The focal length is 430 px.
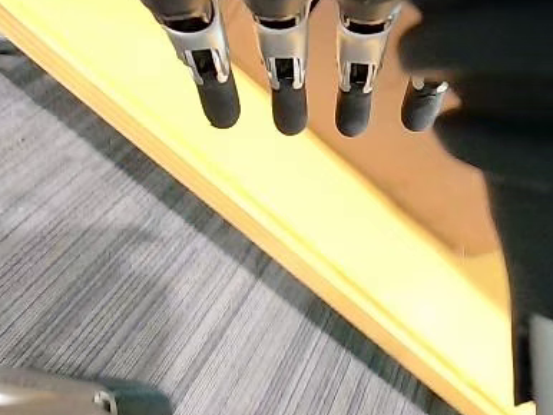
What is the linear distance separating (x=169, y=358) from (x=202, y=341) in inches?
1.63

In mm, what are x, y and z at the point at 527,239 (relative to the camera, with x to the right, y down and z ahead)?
(39, 5, 62)

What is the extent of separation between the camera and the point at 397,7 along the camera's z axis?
0.338ft

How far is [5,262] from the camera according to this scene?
0.503m

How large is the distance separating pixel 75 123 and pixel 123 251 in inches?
6.89

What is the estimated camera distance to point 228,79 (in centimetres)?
14.3

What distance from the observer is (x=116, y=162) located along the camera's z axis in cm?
58.4

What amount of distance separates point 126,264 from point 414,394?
1.516 feet

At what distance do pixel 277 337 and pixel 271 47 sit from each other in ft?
1.670

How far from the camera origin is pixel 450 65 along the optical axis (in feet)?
0.193

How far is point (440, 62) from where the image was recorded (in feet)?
0.196

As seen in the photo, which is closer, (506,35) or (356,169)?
(506,35)

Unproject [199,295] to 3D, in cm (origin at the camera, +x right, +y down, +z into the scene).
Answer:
(-9.4, 11.2, 56.8)

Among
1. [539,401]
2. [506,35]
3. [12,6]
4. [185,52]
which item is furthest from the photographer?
[12,6]

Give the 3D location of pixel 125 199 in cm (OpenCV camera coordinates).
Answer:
(-18.6, -1.0, 57.2)

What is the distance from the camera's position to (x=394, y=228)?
0.538 m

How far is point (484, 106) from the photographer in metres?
0.059

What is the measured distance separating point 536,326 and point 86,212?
1.811 feet

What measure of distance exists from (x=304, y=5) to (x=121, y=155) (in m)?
0.523

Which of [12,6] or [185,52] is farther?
[12,6]

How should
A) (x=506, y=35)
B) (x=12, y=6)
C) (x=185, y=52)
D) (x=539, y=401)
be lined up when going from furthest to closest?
(x=12, y=6)
(x=185, y=52)
(x=539, y=401)
(x=506, y=35)

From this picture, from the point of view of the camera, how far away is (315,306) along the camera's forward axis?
0.630 metres

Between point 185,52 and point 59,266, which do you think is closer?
point 185,52
